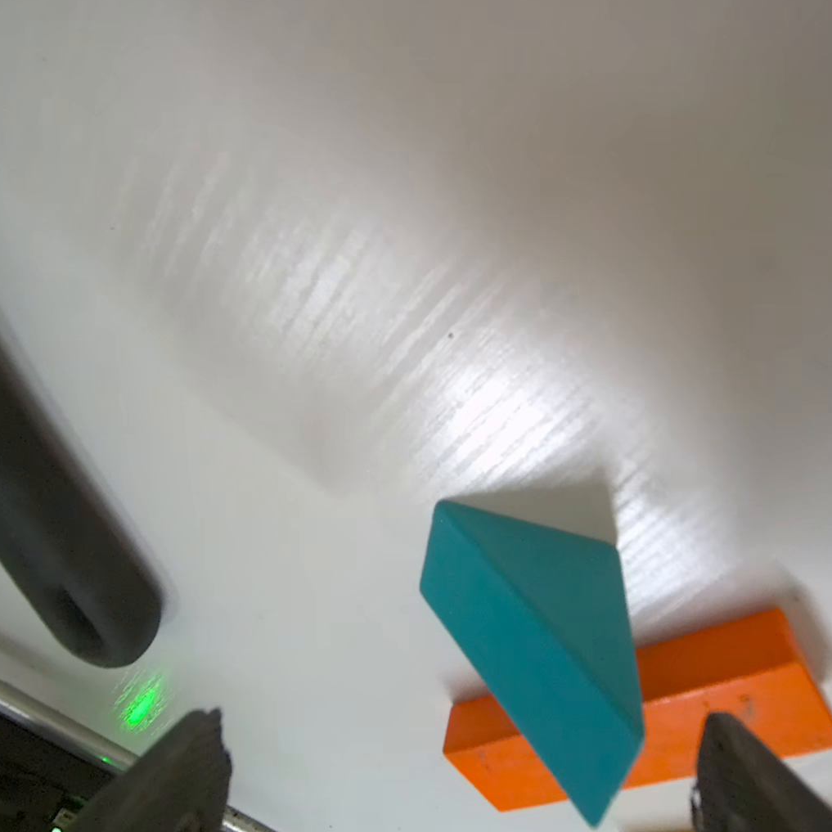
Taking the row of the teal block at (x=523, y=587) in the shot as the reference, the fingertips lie below it.
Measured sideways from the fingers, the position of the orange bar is 6 cm right.
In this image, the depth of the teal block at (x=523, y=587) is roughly 10 cm.
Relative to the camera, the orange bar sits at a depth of 11 cm.
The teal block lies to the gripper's right.
